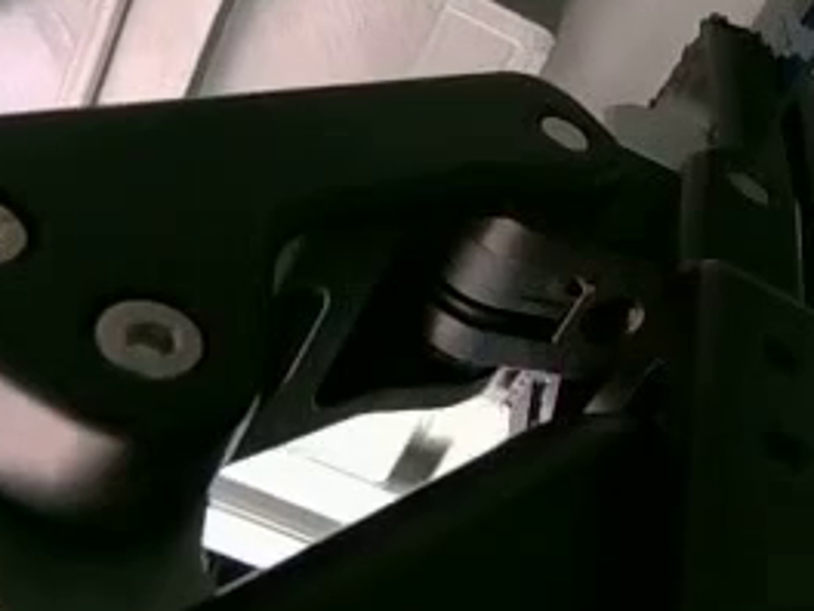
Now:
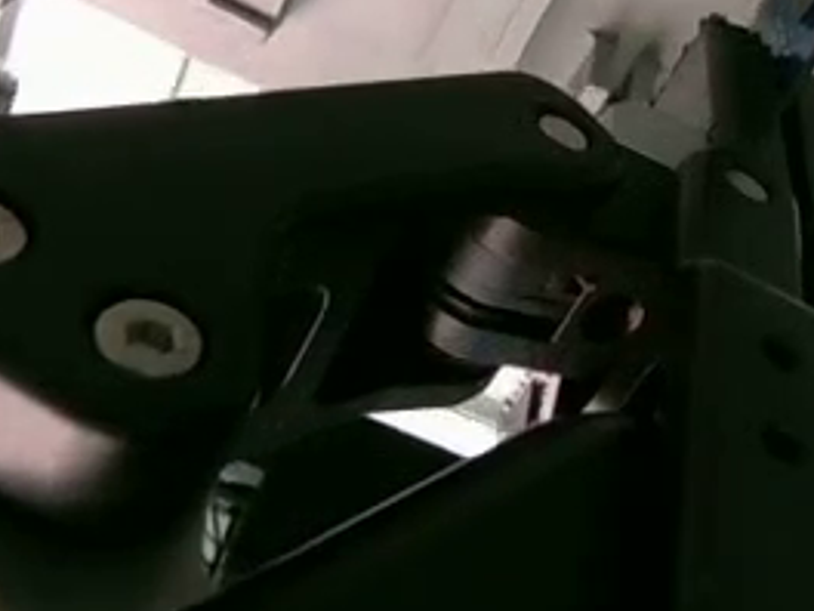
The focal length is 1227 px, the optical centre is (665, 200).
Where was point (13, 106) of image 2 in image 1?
out of view
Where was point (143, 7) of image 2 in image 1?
hidden
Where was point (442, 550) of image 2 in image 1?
on the gripper
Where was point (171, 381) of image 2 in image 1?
on the gripper
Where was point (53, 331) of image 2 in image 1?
on the gripper
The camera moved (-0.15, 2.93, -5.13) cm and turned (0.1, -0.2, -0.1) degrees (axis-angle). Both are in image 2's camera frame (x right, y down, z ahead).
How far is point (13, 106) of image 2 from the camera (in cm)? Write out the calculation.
Same point in image 1: out of view, so can't triangulate
Estimated depth: about 28.5 cm
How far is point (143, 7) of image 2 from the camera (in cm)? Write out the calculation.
Same point in image 1: hidden, so can't triangulate
Estimated depth: about 26.2 cm
